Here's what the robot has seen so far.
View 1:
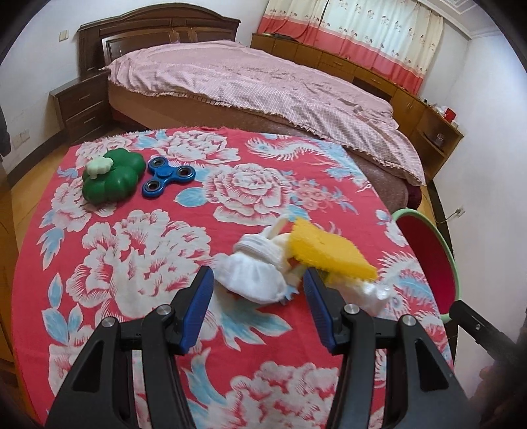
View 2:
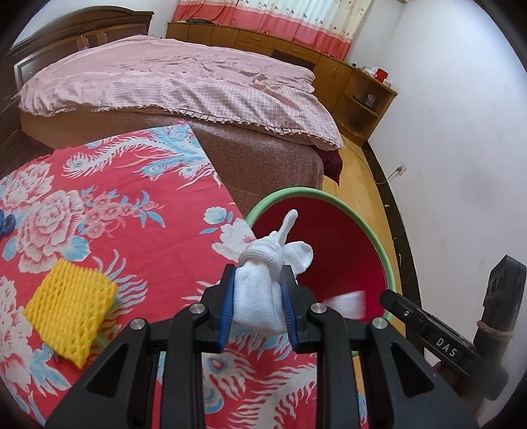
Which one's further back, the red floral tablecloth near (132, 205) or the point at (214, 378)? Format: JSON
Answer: {"result": "red floral tablecloth near (132, 205)"}
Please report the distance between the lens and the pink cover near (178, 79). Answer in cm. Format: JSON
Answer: {"result_cm": 53.7}
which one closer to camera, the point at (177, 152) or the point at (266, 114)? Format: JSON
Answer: {"result": "point at (177, 152)"}
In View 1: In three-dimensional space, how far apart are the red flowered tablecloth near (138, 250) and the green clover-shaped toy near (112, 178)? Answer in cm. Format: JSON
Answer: {"result_cm": 9.5}
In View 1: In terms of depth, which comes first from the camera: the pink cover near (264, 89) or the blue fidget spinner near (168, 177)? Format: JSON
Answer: {"result": "blue fidget spinner"}
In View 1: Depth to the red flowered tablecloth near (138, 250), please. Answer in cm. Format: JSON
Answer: {"result_cm": 17.1}
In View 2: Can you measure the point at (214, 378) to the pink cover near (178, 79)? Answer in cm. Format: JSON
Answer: {"result_cm": 77.5}
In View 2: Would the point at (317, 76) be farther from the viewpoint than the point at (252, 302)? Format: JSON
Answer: {"result": true}
